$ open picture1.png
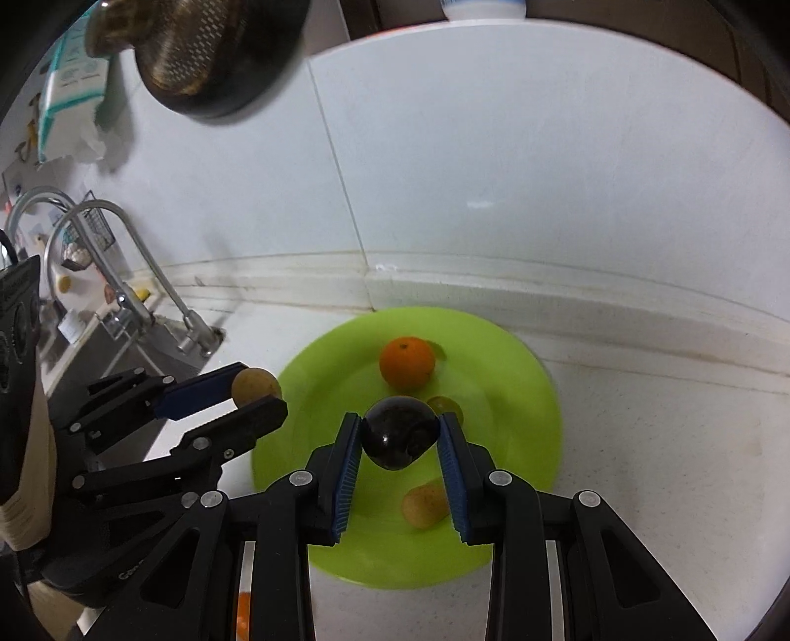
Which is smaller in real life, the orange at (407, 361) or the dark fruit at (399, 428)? dark fruit
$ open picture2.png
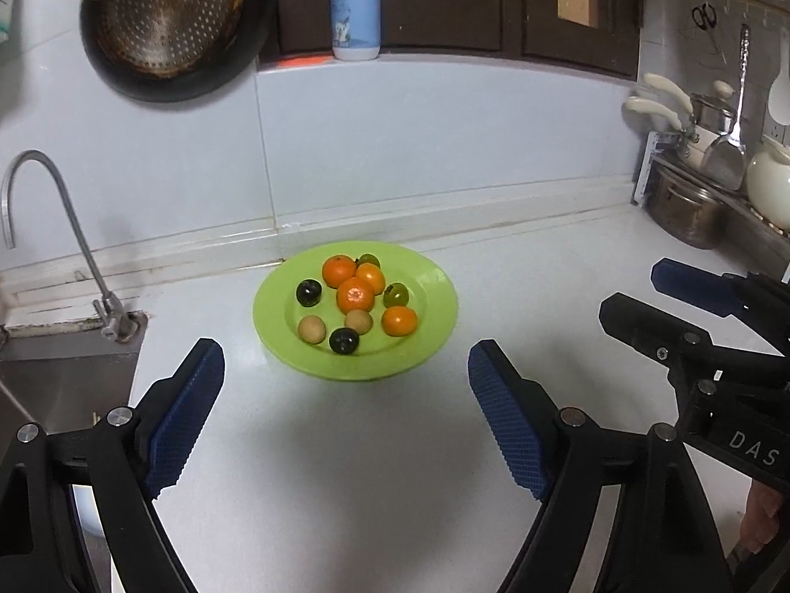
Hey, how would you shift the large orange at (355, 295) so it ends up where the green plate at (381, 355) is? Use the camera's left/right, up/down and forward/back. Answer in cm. 2.3 to the right, 5.3 down, 4.4 back
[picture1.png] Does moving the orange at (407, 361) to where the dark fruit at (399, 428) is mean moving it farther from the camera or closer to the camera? closer
